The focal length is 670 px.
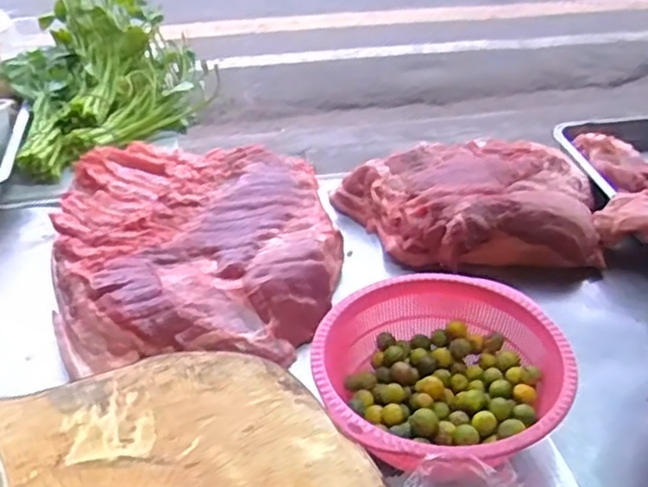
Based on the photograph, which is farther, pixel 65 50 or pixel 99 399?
pixel 65 50

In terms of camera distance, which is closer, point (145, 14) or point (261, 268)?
point (261, 268)

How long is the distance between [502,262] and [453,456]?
1.253 feet

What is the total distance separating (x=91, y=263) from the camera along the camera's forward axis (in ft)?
2.482

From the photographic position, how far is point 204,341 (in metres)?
0.698

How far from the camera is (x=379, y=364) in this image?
693 millimetres

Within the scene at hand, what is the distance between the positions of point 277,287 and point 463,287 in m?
0.201

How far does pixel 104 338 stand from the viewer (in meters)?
0.690

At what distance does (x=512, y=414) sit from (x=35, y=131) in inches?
31.30

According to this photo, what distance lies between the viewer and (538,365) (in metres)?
0.649

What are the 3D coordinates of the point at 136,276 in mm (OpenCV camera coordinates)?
(-203, 39, 741)

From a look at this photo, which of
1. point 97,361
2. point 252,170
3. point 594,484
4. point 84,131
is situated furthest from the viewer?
point 84,131

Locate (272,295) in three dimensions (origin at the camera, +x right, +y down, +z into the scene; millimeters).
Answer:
(-56, 59, 732)

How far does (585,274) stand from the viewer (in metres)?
0.861

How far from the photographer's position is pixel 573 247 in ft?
2.735

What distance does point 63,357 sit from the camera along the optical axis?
0.696m

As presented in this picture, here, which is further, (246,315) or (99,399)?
(246,315)

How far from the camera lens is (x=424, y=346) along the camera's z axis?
70.0 centimetres

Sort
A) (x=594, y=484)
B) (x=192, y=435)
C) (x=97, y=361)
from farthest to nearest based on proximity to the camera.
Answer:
(x=97, y=361)
(x=594, y=484)
(x=192, y=435)

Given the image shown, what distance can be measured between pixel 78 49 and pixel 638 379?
975 millimetres

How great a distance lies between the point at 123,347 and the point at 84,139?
0.433 meters

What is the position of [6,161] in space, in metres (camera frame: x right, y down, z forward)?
(-0.435, -0.108, 0.960)

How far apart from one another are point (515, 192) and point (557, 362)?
31.5 cm
